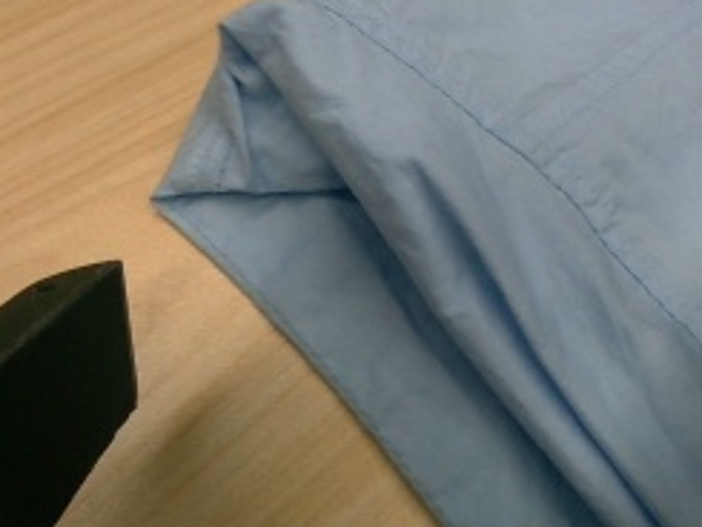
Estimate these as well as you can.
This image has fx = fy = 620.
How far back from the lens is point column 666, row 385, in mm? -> 83 mm
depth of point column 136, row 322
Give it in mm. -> 115 mm
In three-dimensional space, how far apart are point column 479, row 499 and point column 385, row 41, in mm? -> 78 mm
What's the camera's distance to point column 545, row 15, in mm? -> 151 mm
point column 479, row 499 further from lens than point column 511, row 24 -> no
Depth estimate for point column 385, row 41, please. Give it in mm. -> 104 mm
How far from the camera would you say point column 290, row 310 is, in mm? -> 117 mm
